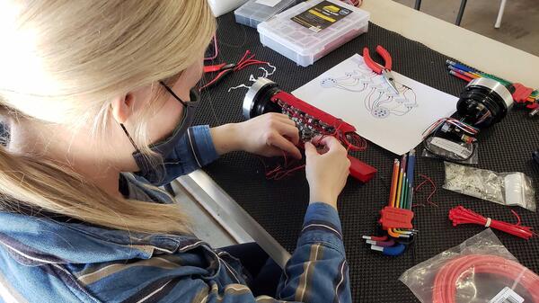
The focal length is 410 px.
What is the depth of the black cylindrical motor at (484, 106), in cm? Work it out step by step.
Opposite edges: (497, 81), (471, 125)
True span across the line of sight ≈ 9.5 cm
Span in pixels = √((497 - 471)² + (125 - 81)²) = 51 px
Distance from the camera = focal length × true span / span in pixels = 410 × 9.5 / 51 = 76.4 cm
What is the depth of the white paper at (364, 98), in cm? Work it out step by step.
Opposite edges: (297, 88), (421, 141)
True span across the line of sight ≈ 28.2 cm
Span in pixels = √((421 - 297)² + (141 - 88)²) = 135 px
Distance from the camera = focal length × true span / span in pixels = 410 × 28.2 / 135 = 85.6 cm
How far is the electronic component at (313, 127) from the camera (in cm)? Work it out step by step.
Opposite edges: (244, 96), (376, 170)
True span across the line of sight ≈ 29.8 cm
Span in pixels = √((376 - 244)² + (170 - 96)²) = 151 px
Distance from the camera = focal length × true span / span in pixels = 410 × 29.8 / 151 = 80.9 cm
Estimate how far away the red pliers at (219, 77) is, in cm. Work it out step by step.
Opposite edges: (200, 89), (234, 63)
True span across the line of sight ≈ 10.0 cm
Span in pixels = √((234 - 200)² + (89 - 63)²) = 43 px
Distance from the camera = focal length × true span / span in pixels = 410 × 10.0 / 43 = 95.3 cm
